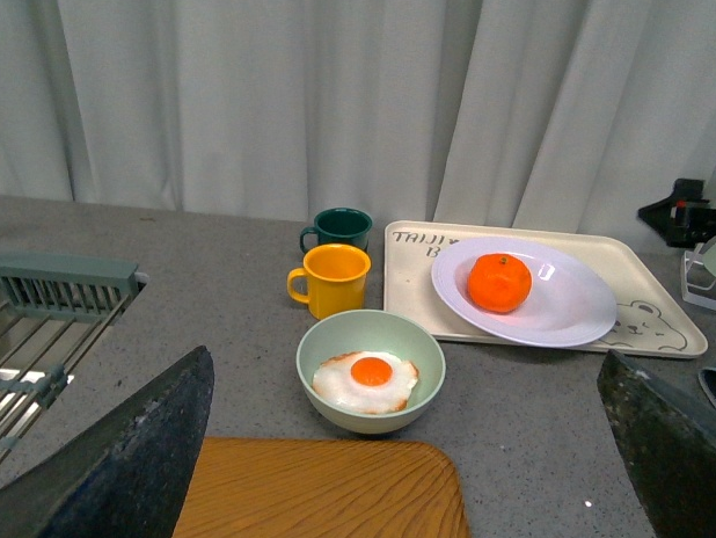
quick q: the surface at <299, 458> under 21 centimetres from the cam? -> No.
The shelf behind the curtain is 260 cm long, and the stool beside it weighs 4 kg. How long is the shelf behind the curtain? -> The shelf behind the curtain is 260 cm long.
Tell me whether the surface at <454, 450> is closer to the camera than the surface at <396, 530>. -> No.
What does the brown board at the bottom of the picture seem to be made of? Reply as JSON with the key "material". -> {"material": "wood"}
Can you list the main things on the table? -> Two mugs, a bowl with a fried egg, a tray, a pale plate with an orange fruit, a rack, a brown board
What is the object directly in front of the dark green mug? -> It is a yellow mug.
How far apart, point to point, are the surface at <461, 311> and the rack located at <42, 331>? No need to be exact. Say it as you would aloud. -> Fifty-five centimetres.
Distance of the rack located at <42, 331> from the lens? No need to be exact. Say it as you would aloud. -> Sixty-one centimetres.
